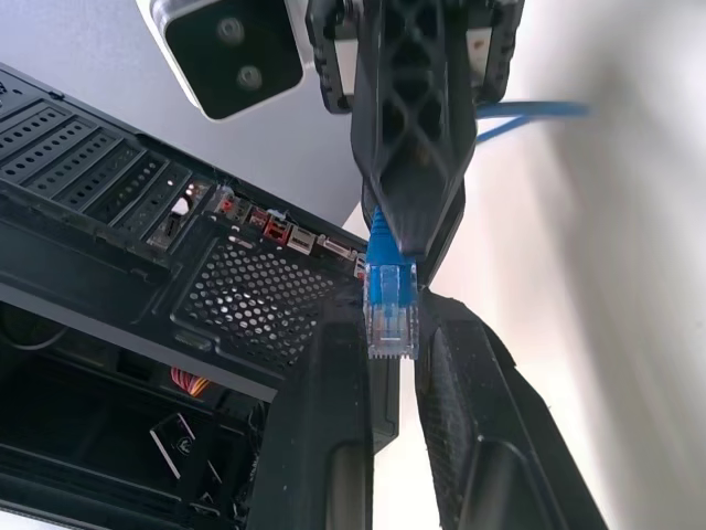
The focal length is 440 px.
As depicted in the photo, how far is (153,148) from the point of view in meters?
0.363

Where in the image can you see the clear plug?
(393, 327)

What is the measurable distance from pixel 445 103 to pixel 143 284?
24.2 centimetres

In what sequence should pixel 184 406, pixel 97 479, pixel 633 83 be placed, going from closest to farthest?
pixel 633 83, pixel 97 479, pixel 184 406

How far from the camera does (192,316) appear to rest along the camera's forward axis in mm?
271

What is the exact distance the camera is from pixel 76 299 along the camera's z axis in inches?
9.53

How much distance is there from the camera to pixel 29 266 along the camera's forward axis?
24.1 cm

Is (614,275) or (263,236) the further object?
(263,236)

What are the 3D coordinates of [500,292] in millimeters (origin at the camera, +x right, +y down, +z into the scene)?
(82, 15, 245)

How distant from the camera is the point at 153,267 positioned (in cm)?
28.1

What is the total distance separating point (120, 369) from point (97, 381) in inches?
1.12

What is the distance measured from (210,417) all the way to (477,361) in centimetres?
56.7

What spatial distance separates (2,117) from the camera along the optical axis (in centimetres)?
31.0

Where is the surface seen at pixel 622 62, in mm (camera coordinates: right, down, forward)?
(145, -110, 233)

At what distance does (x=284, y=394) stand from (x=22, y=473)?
1.743 ft

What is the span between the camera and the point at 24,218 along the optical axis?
0.850 ft

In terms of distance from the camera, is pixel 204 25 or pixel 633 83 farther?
pixel 633 83

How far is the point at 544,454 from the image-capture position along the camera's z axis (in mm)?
58
